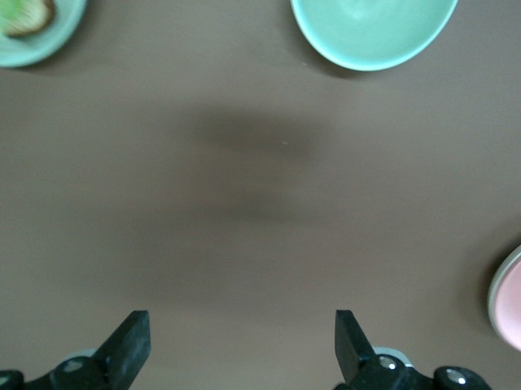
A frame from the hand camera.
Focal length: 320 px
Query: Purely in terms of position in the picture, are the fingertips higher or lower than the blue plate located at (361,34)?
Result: Lower.
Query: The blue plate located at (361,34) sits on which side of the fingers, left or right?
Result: Right.
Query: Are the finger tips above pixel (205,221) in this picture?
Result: No.
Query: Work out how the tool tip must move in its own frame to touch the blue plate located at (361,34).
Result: Right 10.1 cm, up 20.2 cm, forward 14.4 cm.
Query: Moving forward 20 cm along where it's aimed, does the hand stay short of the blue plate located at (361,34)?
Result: no
